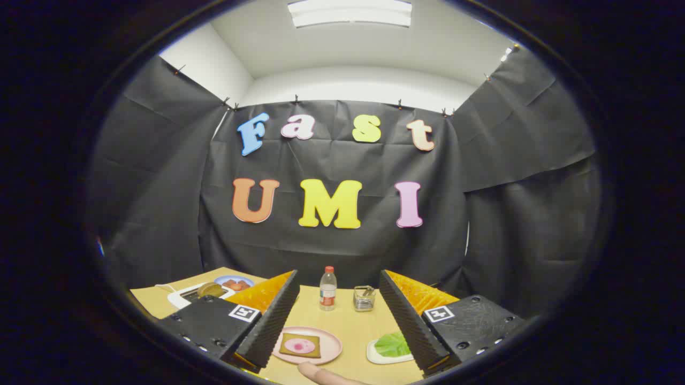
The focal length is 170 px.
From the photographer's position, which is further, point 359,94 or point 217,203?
point 359,94

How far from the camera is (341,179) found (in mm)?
1020

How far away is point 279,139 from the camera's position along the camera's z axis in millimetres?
1050

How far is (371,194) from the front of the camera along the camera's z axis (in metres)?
1.014

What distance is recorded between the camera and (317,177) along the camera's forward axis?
1.017 meters

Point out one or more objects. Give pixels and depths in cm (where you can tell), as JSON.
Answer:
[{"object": "red cap", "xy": [329, 270], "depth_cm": 57.6}, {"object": "brown bread slice", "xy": [210, 290]}, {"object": "small white tray", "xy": [374, 354]}, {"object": "pink plate", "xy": [332, 347]}, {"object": "white toaster", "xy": [184, 294]}, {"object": "wooden table", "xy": [348, 326]}]

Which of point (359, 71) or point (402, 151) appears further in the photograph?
point (359, 71)

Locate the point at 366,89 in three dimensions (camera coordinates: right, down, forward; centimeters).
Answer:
(16.0, -104.6, 119.0)

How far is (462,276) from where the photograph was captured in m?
0.861

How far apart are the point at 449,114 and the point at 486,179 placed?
76.3cm

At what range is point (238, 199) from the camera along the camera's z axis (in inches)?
36.96

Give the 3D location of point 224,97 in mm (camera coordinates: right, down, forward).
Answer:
(-1106, -1016, 971)

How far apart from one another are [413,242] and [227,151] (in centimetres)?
144.9

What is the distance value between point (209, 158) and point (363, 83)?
1.425 meters

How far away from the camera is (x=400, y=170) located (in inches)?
40.98

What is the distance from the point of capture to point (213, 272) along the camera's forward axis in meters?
0.637

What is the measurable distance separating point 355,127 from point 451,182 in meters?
0.770

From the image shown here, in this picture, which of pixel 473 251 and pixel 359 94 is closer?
pixel 473 251
